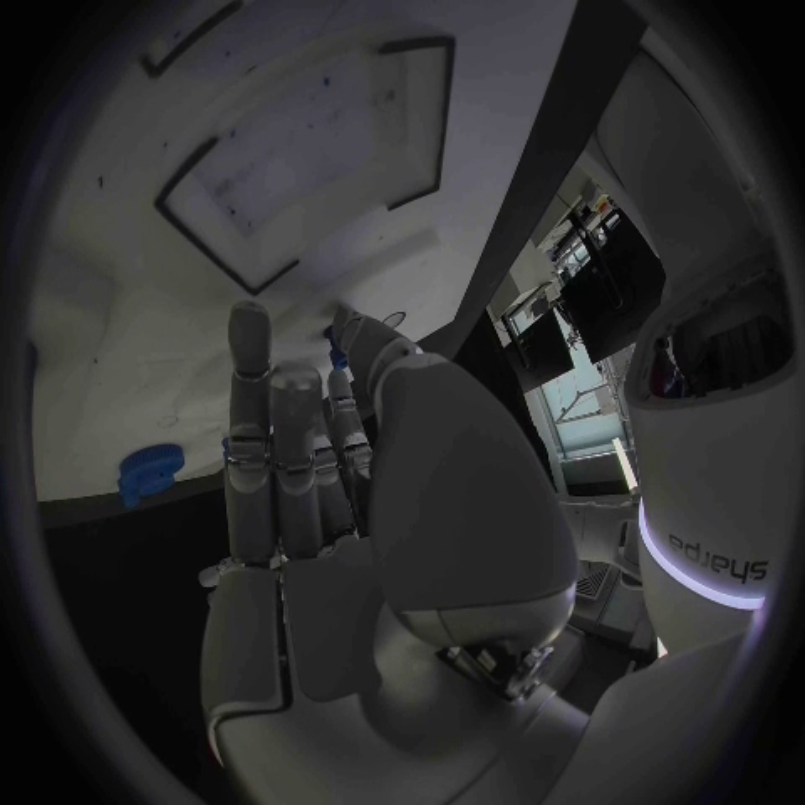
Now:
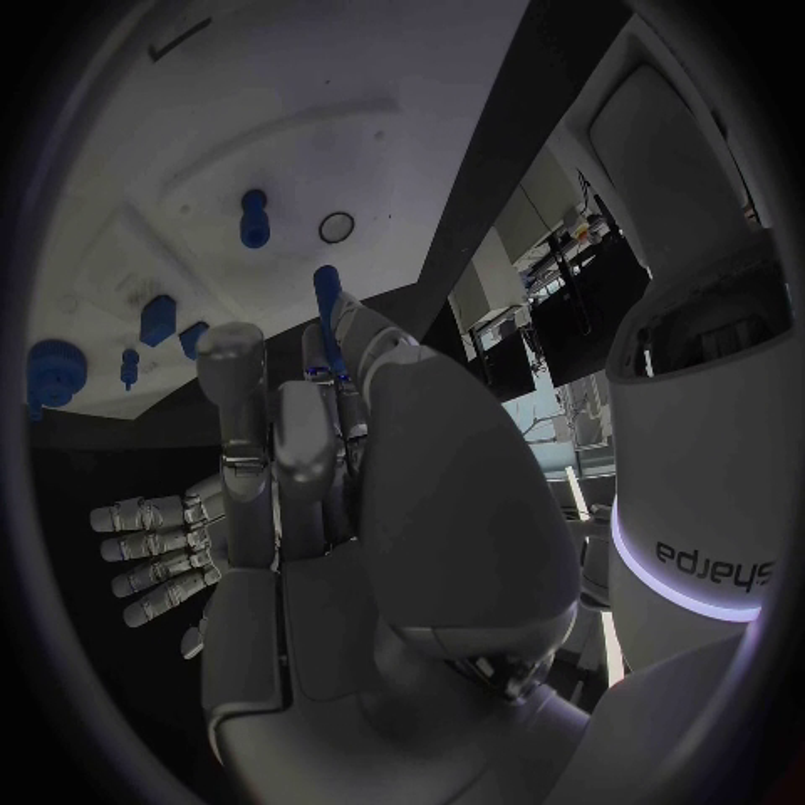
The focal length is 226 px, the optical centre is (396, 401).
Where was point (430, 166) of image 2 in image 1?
[461, 253]
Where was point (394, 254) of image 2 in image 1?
[435, 312]
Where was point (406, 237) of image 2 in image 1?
[444, 299]
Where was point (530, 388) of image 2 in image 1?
[568, 365]
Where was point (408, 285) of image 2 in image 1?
[446, 324]
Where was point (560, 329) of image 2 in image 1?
[592, 304]
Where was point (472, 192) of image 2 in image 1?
[496, 250]
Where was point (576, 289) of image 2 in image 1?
[602, 262]
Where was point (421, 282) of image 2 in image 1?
[457, 318]
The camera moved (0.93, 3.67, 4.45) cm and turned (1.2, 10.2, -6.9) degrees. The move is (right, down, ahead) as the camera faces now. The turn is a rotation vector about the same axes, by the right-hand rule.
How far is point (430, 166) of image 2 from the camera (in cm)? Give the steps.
In image 1: (461, 253)
Lens distortion: too large to triangulate
Estimated depth ≈ 10.7 cm
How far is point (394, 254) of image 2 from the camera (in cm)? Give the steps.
In image 1: (435, 312)
Lens distortion: too large to triangulate
Estimated depth ≈ 17.6 cm
